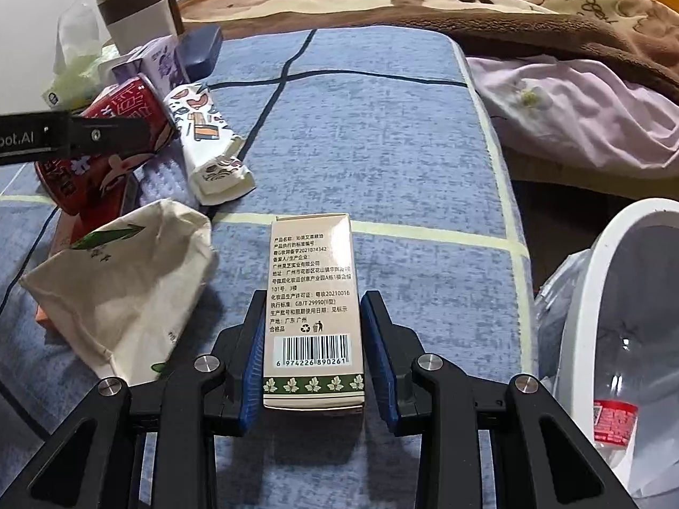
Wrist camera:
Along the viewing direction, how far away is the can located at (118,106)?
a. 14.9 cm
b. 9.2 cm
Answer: a. 14.9 cm
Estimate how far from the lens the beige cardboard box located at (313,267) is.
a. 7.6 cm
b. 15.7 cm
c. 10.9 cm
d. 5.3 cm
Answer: c. 10.9 cm
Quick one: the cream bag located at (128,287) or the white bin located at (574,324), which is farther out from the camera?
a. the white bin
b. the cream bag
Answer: b. the cream bag
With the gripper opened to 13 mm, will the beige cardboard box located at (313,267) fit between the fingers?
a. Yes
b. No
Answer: b. No
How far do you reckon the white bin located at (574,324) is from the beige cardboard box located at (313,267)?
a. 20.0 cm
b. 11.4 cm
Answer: b. 11.4 cm
